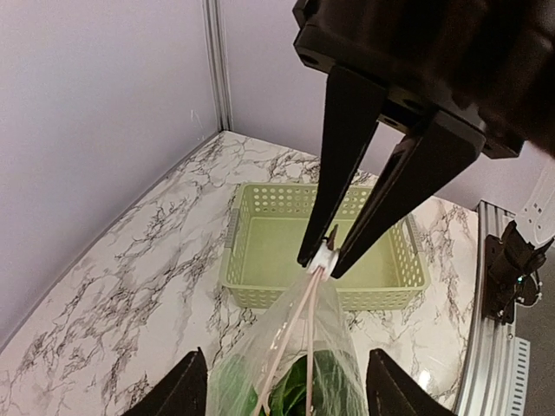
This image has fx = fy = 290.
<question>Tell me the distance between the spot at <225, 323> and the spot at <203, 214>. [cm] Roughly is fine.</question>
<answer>distance from the spot at <225, 323> to the spot at <203, 214> is roughly 24 cm</answer>
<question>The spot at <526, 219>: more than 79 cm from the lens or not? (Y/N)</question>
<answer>N</answer>
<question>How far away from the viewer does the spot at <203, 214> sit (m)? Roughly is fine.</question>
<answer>Relative to the camera, the spot at <203, 214> sits at a depth of 0.58 m.</answer>
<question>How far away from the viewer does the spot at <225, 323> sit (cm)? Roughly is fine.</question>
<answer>The range from the camera to the spot at <225, 323> is 42 cm.</answer>
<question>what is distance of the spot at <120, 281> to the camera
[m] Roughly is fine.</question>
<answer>The spot at <120, 281> is at a depth of 0.46 m.</answer>
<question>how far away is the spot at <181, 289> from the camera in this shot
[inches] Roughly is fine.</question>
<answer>The spot at <181, 289> appears at a camera distance of 18 in.</answer>
